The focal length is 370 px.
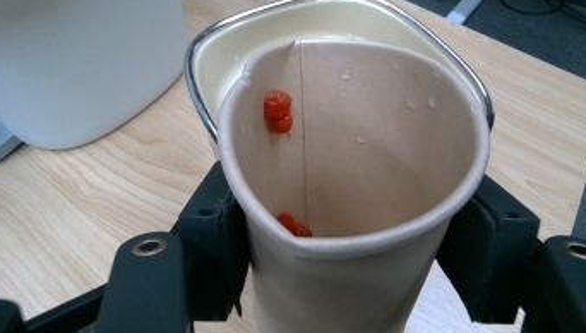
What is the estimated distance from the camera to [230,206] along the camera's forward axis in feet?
0.256

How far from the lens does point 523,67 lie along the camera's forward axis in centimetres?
39.9

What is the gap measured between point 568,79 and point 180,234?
46.6 centimetres

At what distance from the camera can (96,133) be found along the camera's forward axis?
1.039 ft

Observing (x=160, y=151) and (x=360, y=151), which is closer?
(x=360, y=151)

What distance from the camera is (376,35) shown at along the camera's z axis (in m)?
0.241

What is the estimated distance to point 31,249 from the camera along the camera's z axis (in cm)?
27.2

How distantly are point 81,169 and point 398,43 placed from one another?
26.3cm

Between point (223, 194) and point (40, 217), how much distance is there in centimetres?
27.0

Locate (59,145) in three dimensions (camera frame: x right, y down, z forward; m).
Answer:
(-0.189, -0.017, 0.309)

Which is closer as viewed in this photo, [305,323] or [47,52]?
[305,323]

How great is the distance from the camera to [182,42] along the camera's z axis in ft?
1.159

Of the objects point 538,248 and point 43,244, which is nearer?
point 538,248

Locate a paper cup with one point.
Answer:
[352, 196]

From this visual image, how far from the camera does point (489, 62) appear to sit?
0.401 metres

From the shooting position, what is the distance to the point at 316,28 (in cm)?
24.2

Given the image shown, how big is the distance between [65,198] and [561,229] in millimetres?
395

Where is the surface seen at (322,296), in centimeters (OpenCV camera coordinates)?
(0.6, 2.5, 7.2)
